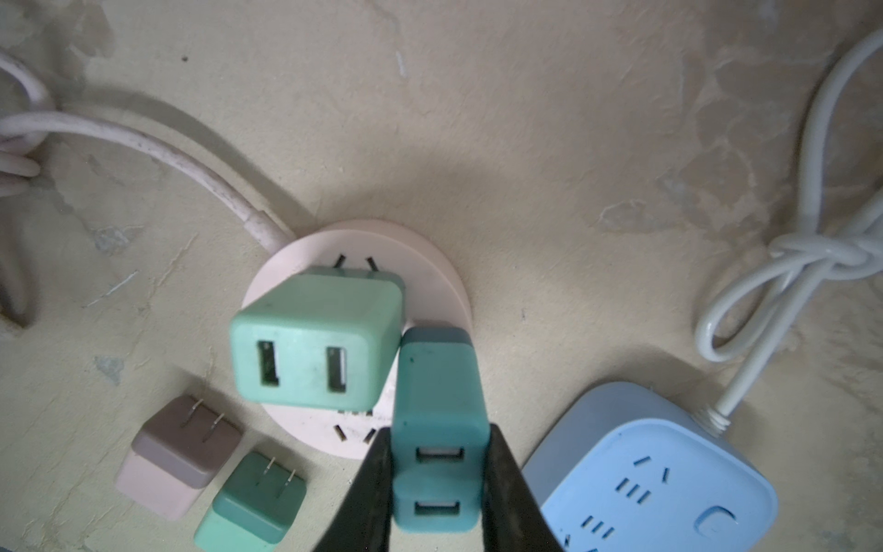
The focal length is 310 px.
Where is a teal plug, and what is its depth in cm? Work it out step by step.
Location: (439, 415)
Endpoints: (392, 429), (490, 430)
Size in pixels = √((490 − 392)² + (430 − 429)²) = 98 px
Actual size ≈ 2.5 cm
Depth = focal length × actual size ÷ size in pixels = 310 × 2.5 ÷ 98 = 7.9 cm
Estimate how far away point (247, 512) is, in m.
0.16
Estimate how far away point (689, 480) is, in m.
0.14
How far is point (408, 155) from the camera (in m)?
0.14
